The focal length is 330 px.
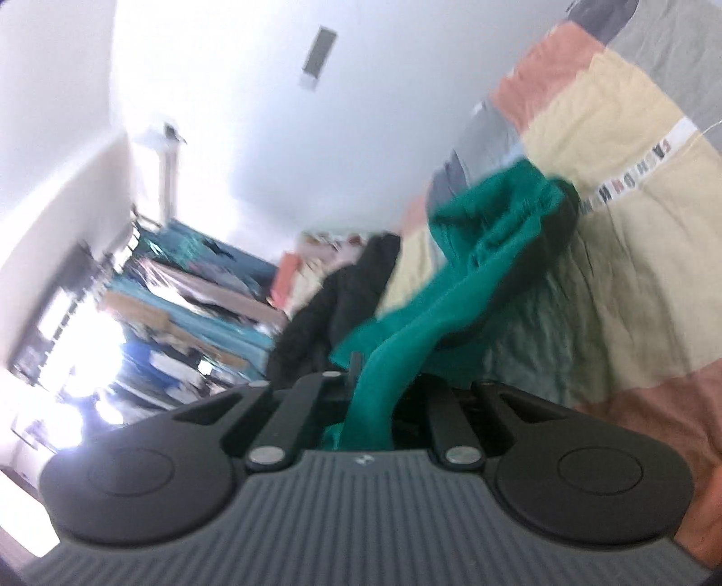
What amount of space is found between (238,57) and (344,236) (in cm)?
124.7

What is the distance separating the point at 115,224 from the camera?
1.882m

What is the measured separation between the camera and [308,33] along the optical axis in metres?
1.255

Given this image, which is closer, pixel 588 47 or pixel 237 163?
pixel 588 47

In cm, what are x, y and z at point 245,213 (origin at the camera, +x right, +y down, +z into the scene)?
(-80.8, -42.2, 210.5)

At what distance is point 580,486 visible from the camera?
0.040 m

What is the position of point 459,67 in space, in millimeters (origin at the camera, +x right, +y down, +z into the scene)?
(435, -971, 1281)

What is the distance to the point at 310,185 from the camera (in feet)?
6.224

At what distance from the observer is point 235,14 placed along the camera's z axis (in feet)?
3.831

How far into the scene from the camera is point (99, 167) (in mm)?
1529

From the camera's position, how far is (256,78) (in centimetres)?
144.2

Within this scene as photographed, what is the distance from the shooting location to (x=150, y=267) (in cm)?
159.8

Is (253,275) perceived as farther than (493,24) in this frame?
Yes

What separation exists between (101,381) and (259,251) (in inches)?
57.16

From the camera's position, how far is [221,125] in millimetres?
1651

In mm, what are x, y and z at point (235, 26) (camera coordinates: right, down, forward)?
(-650, -1251, 1220)

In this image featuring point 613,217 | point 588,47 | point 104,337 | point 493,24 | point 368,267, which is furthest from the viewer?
point 104,337

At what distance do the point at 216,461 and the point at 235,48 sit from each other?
1858 mm

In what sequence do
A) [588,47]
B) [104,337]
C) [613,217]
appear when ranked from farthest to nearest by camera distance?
[104,337] > [588,47] > [613,217]

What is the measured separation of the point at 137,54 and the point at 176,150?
2.353ft

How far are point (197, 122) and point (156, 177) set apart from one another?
17.84 inches

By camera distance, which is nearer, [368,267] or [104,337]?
[368,267]

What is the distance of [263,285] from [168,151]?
3.601ft
